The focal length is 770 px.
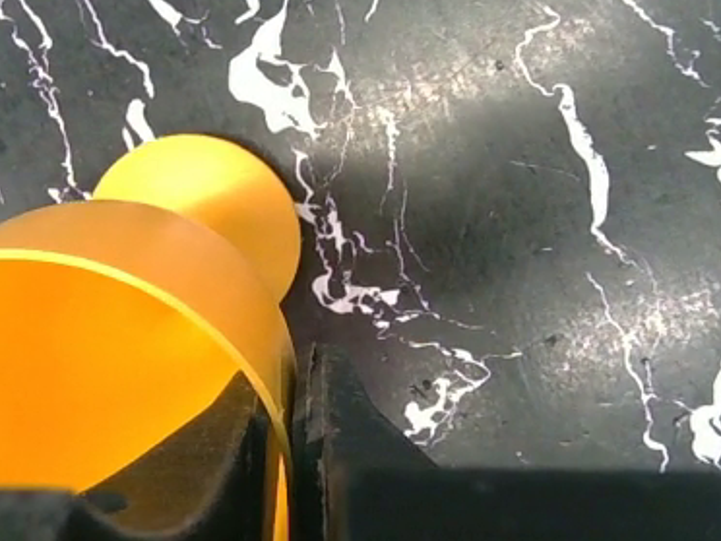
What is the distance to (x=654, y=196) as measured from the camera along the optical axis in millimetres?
252

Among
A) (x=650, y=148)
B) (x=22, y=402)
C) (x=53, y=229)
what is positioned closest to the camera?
(x=53, y=229)

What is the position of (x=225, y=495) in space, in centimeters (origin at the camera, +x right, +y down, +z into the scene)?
(-1.3, 2.2, 7.3)

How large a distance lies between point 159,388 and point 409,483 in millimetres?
152

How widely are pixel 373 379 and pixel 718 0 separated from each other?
6.59 inches

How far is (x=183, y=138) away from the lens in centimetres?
26.9

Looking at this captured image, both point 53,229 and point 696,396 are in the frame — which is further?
point 696,396

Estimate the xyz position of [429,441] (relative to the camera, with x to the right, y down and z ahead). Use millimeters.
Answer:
(25, 63, 281)

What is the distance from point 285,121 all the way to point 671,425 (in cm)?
17.0

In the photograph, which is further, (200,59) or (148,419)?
(200,59)

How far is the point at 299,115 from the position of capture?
0.265 meters

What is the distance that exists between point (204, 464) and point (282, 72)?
0.201 meters

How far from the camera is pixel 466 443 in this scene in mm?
279

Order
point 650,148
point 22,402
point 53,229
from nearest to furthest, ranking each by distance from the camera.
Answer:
point 53,229 < point 22,402 < point 650,148

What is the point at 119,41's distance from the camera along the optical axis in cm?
27.0

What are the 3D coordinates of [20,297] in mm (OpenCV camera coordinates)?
(-71, 6, 156)

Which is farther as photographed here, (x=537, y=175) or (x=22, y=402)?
(x=537, y=175)

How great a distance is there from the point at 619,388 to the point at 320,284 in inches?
4.34

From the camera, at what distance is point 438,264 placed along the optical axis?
26.8cm

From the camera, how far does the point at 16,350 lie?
0.523 feet

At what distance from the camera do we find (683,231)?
0.828 feet

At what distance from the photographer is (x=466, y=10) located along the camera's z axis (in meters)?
0.250

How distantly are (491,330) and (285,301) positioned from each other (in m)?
0.074
